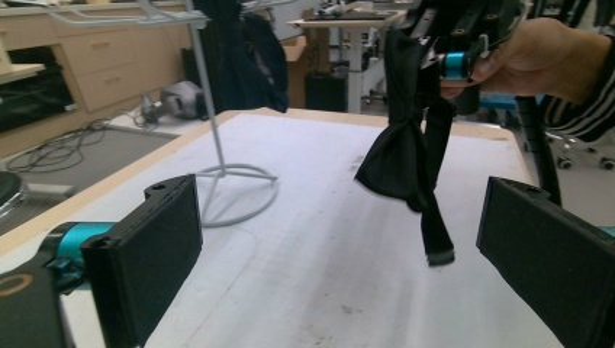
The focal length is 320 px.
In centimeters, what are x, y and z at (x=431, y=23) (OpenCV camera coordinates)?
(8.5, -10.4, 21.6)

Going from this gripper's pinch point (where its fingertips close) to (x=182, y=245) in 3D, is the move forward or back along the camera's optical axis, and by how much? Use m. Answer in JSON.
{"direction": "back", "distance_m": 0.036}

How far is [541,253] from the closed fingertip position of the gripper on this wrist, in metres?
0.06

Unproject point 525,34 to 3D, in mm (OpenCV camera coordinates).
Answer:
(160, -102, 228)

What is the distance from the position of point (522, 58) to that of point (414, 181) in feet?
0.51

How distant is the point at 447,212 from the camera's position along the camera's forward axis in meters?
0.35

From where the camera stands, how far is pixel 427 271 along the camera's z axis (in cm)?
27.5

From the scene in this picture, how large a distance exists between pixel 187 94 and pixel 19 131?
1108 millimetres

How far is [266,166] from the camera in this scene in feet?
1.50

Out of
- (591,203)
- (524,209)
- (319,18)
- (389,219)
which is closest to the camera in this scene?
(524,209)

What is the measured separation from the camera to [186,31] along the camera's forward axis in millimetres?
3145

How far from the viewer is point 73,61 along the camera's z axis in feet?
7.53

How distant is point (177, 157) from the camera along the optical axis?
49.0cm

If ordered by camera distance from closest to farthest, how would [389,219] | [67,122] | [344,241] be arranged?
[344,241]
[389,219]
[67,122]

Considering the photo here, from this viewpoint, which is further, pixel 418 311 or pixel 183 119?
pixel 183 119

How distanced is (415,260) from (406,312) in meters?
0.06

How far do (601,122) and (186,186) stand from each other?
353 millimetres

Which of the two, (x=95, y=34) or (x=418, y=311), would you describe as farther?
(x=95, y=34)

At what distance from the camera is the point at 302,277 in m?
0.28

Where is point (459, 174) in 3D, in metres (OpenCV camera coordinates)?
(0.201, 0.001, 0.416)

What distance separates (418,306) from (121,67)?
9.997 feet

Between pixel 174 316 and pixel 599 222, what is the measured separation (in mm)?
1714

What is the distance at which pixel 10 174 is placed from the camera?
942 mm

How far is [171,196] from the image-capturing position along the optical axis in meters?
0.07

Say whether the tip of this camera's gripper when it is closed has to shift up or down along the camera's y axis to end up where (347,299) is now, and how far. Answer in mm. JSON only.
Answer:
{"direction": "down", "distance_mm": 94}

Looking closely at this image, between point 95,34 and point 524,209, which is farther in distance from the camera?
point 95,34

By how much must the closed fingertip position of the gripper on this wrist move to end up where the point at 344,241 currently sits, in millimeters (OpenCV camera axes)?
(27, 60, 199)
